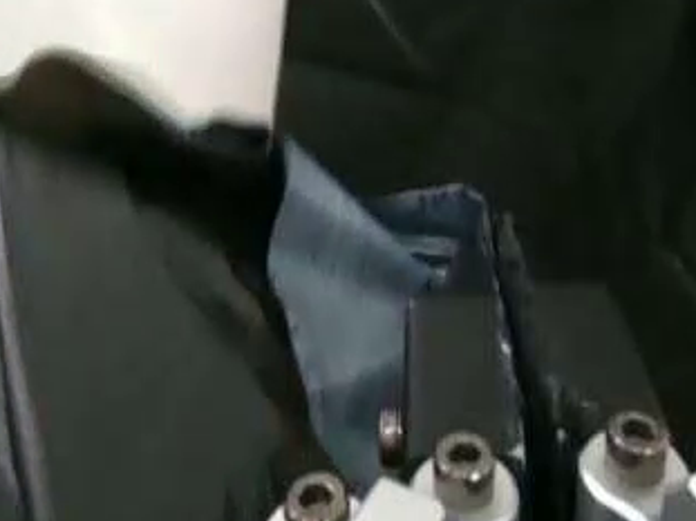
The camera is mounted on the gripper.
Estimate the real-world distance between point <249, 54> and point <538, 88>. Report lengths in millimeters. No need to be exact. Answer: about 196 mm
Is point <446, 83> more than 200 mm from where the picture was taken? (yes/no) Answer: yes
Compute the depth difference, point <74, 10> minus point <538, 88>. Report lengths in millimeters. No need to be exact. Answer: about 196 mm
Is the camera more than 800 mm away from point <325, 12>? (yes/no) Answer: no
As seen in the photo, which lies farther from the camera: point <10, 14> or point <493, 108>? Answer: point <10, 14>
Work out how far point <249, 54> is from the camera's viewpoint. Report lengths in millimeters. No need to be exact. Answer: about 449 mm
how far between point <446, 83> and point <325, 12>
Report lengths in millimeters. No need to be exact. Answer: about 67 mm
